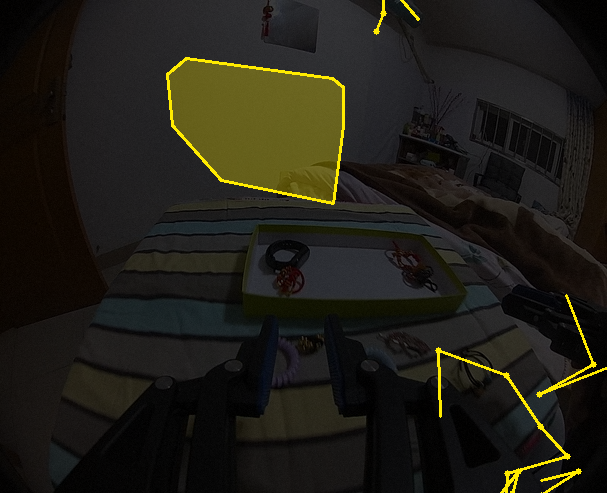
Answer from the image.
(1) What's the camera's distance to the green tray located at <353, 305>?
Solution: 22.8 cm
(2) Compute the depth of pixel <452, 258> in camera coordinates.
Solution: 36.3 cm
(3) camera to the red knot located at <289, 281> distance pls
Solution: 26.5 cm
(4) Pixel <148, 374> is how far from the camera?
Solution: 16.0 cm
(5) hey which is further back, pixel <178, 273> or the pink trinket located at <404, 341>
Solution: pixel <178, 273>
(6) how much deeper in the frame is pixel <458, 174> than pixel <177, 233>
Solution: 150.7 cm
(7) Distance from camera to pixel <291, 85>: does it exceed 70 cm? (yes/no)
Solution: yes
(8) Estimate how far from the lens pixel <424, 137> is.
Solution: 200.9 cm
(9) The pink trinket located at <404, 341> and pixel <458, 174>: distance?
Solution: 242.0 cm
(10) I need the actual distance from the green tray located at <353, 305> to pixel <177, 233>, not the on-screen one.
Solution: 30.4 cm
